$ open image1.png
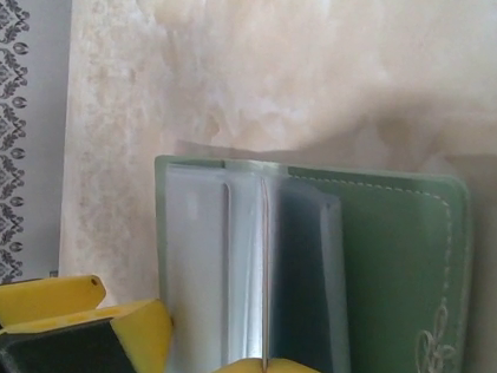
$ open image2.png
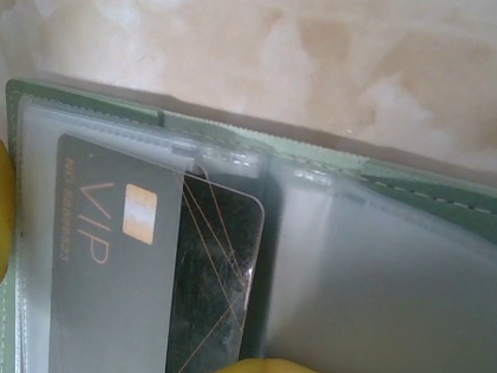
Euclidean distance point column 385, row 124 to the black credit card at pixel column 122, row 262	2.5 inches.
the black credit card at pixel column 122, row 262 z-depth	4.1 inches.
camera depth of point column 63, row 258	4.6 inches.
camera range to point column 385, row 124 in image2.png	3.0 inches.
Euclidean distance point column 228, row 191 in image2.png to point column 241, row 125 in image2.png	0.5 inches.
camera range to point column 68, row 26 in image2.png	4.5 inches.
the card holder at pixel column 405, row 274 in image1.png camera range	3.6 inches.
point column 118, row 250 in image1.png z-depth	12.3 inches.
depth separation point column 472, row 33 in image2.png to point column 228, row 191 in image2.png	0.8 inches.
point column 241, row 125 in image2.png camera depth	3.6 inches.
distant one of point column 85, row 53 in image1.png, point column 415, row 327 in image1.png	Point column 85, row 53 in image1.png.
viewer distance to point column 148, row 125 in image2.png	3.9 inches.
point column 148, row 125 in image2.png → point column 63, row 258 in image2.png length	1.7 inches.
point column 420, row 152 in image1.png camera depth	3.9 inches.
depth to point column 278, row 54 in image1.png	5.8 inches.
